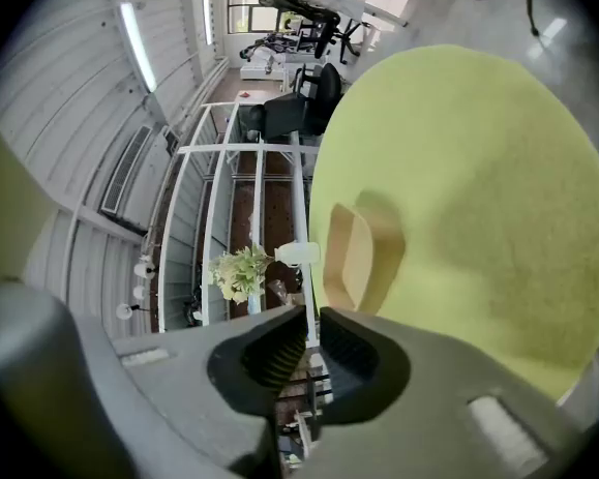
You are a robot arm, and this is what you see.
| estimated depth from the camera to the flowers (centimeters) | 43 |
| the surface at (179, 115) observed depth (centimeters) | 197 |
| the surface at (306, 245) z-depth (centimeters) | 47 |
